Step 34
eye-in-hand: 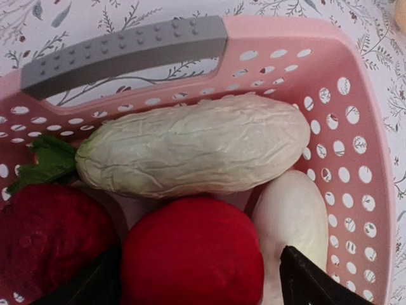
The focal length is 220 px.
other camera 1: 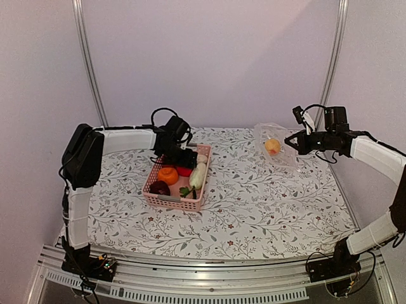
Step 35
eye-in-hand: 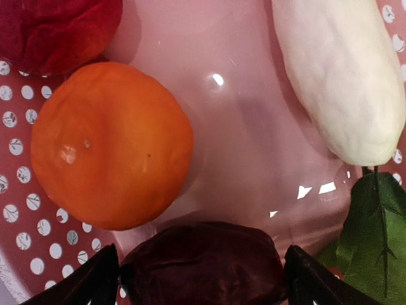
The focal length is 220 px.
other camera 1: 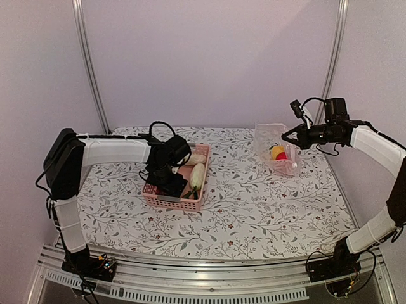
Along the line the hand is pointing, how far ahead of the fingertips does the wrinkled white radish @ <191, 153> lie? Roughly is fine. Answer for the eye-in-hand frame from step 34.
1 inch
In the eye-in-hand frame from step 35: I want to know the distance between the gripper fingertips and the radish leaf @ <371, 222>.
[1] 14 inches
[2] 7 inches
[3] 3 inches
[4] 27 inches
3
